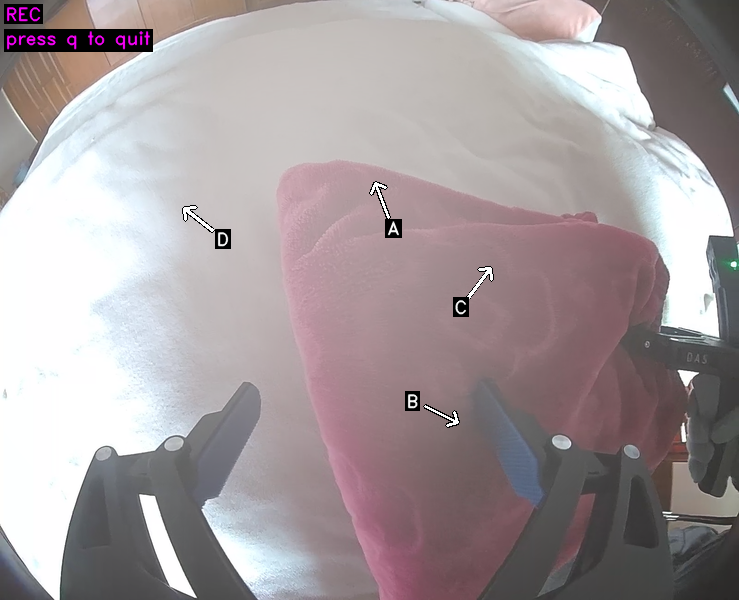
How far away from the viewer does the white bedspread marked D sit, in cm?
Approximately 15.9 cm
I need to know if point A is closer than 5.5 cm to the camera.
No
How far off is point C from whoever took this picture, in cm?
Approximately 11.2 cm
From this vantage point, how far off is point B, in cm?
Approximately 10.5 cm
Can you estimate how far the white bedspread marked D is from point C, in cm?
Approximately 19.3 cm
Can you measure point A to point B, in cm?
Approximately 10.9 cm
